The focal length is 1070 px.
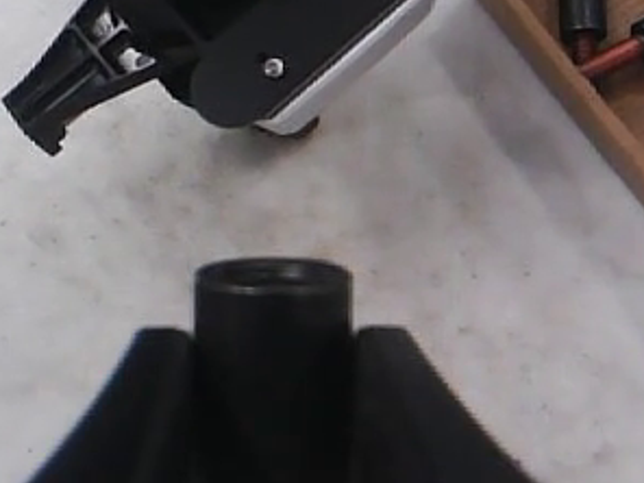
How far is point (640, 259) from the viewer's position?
401mm

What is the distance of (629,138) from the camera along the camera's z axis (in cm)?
37.3

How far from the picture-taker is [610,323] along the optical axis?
15.65 inches

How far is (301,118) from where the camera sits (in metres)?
0.30

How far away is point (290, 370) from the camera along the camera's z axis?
11.2 centimetres

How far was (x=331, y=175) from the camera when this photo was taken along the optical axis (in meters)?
0.43

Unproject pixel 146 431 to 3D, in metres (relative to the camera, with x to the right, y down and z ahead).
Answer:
(-0.015, 0.016, 0.093)

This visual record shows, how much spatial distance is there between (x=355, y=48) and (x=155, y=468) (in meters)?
0.21

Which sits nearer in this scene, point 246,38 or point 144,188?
point 246,38

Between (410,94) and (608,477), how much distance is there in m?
0.16

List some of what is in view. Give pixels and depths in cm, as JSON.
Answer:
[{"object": "cardboard box", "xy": [597, 138], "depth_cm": 40.0}, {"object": "black sleeve", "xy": [273, 451], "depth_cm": 11.2}]

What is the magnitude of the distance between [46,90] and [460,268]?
16.8cm

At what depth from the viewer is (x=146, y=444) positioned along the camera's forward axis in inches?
3.58

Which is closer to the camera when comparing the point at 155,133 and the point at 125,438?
the point at 125,438

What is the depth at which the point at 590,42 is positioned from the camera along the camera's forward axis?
41.5 centimetres

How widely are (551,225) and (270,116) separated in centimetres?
15.8

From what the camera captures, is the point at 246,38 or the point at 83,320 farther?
the point at 83,320

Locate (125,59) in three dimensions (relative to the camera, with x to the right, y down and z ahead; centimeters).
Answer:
(-6.5, -6.0, 34.5)
